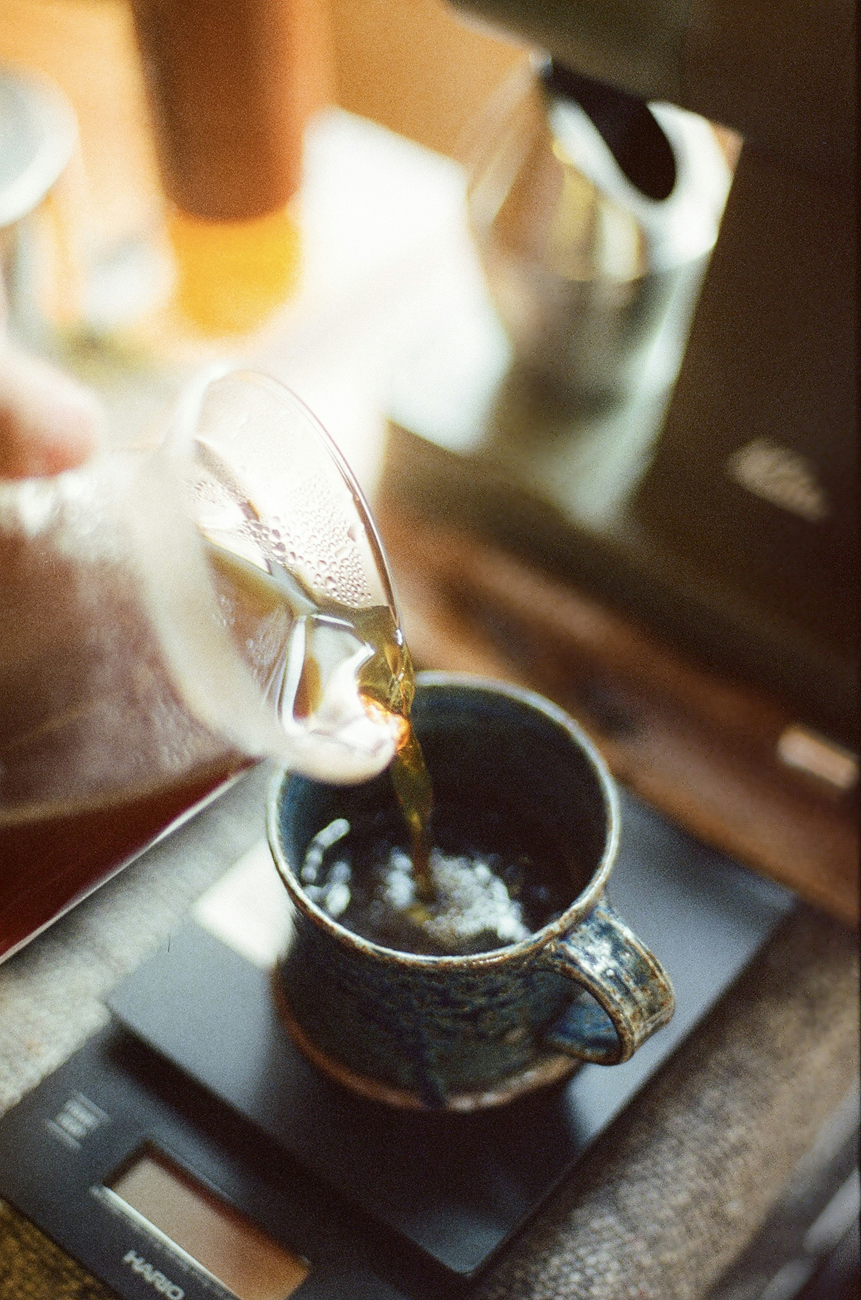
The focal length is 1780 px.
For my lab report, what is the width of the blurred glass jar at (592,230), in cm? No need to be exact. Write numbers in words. Eight centimetres.
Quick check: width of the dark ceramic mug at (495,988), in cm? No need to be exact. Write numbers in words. Ten centimetres.
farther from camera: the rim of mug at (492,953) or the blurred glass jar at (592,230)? The blurred glass jar.
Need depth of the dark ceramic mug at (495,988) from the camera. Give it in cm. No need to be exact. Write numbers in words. Forty-two centimetres.
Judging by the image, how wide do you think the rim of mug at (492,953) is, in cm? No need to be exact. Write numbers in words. Eight centimetres.
